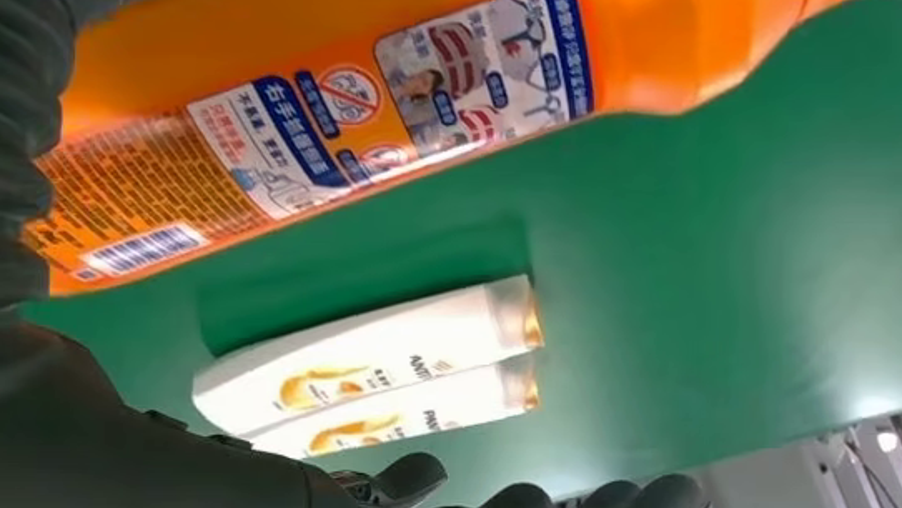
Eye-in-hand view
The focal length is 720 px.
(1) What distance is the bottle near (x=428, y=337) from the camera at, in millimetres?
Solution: 373
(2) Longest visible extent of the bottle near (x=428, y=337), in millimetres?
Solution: 189
